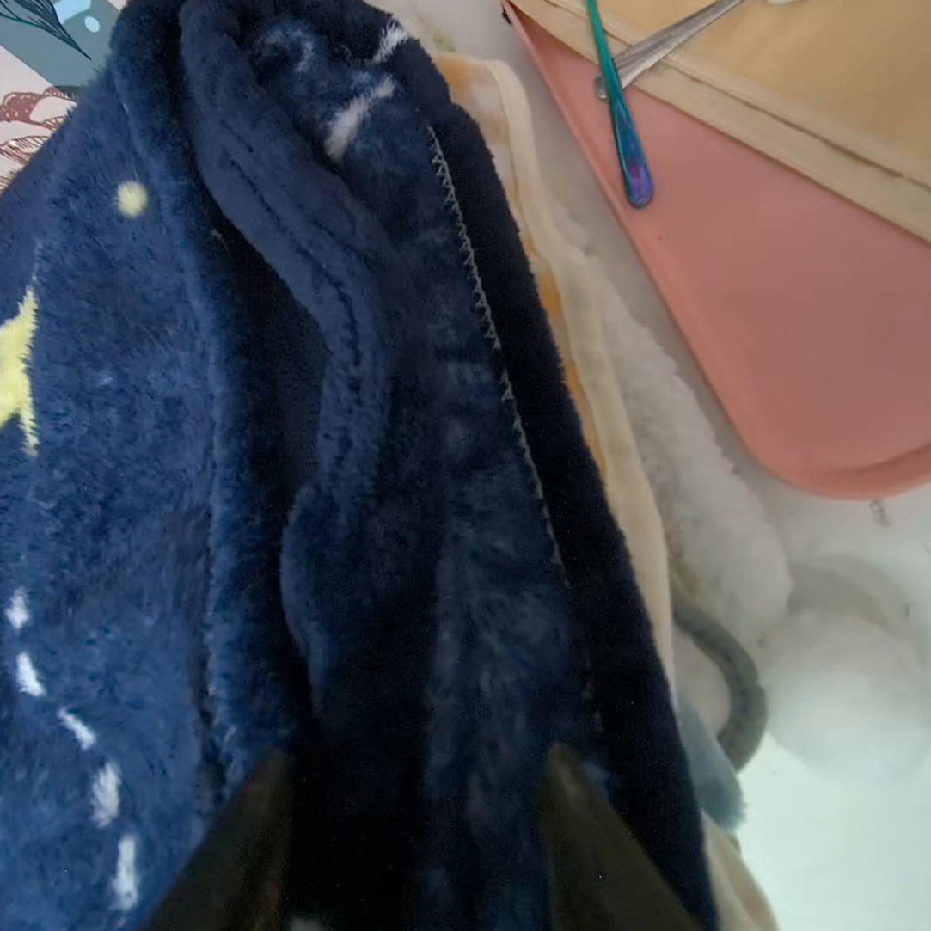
The axial distance from the jaws to the blanket at pixel (200, 471) is 0.062 m.
The horizontal offset in the image from the tool tip to the blanket at pixel (200, 471) is 0.051 m to the left.
To be aimed dead at the blanket at pixel (200, 471), I should move in my camera view up.
